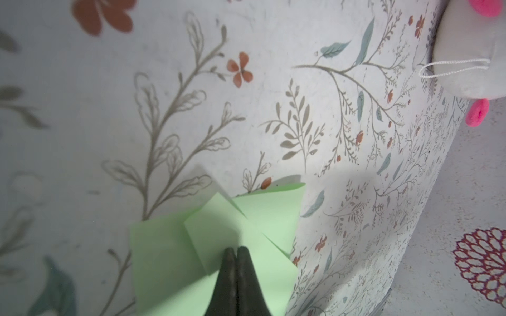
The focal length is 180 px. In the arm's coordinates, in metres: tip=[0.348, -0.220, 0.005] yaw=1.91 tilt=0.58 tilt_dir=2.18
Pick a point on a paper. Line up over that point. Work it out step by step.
Paper: pixel (218, 228)
Going straight down, the gripper lands at: (231, 251)
Offset right in the picture: about -0.008 m
Offset up in the picture: about 0.020 m
Picture right, in the arm's axes = (cos(yaw), sin(yaw)) = (cos(1.91), sin(1.91)) = (-0.333, 0.943)
Picture up, in the arm's axes = (-sin(yaw), cos(yaw)) = (-0.943, -0.333)
Move = offset right * picture right + offset up * picture up = -0.008 * (-0.333, 0.943) + 0.020 * (-0.943, -0.333) = (-0.016, -0.014) m
Goal = tip + move = (0.348, -0.220) + (-0.016, -0.014) = (0.332, -0.234) m
Length of the move = sqrt((-0.016)^2 + (-0.014)^2) = 0.021 m
Lined up to begin with (within 0.02 m)? 0.021 >= 0.02, so no
